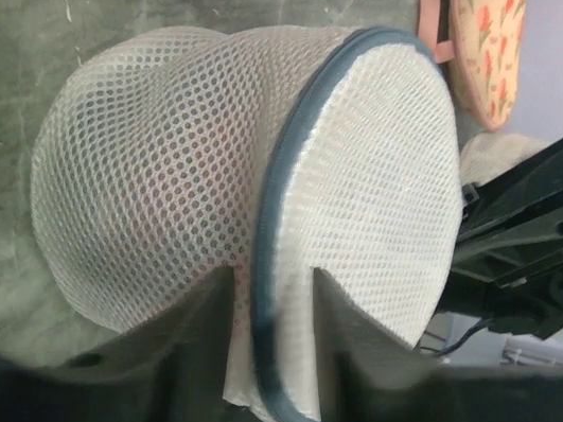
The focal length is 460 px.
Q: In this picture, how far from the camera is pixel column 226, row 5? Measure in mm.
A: About 295 millimeters.
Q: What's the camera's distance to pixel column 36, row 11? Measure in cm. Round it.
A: About 21 centimeters.
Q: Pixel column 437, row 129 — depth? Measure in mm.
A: About 214 millimeters.
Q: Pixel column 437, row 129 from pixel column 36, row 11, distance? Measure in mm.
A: About 194 millimeters.
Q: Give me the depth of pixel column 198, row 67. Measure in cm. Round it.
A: About 17 centimeters.
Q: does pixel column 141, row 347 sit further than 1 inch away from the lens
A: Yes.
